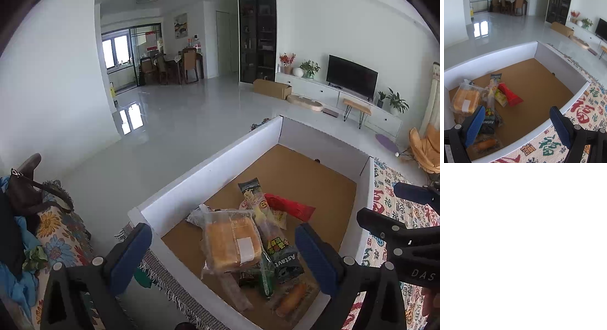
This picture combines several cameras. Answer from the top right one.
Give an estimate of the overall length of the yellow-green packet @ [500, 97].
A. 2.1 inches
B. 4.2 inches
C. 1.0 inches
A
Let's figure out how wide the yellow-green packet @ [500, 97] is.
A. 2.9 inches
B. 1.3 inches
B
